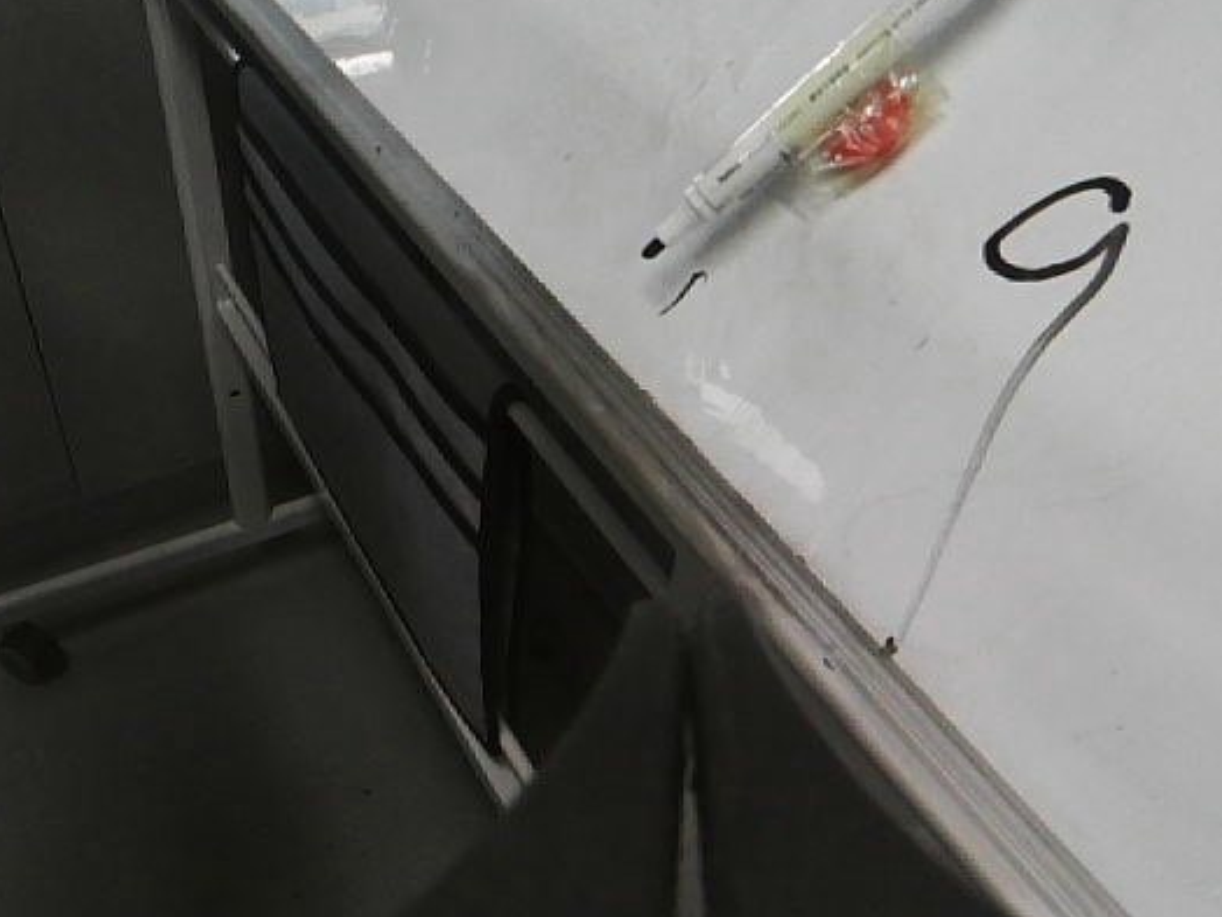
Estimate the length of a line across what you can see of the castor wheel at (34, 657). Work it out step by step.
True size ≈ 6.7 cm
Endpoints: (8, 631), (54, 677)
Apparent size = √((54 - 8)² + (677 - 631)²) = 65 px
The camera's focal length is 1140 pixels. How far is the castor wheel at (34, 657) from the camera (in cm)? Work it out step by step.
Depth = focal length × true size / apparent size = 1140 × 6.7 / 65 = 117.5 cm
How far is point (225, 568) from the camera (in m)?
1.318
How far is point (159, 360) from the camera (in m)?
1.158
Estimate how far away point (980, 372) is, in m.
0.293
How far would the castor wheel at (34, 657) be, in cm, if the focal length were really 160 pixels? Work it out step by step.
Depth = focal length × true size / apparent size = 160 × 6.7 / 65 = 16.5 cm
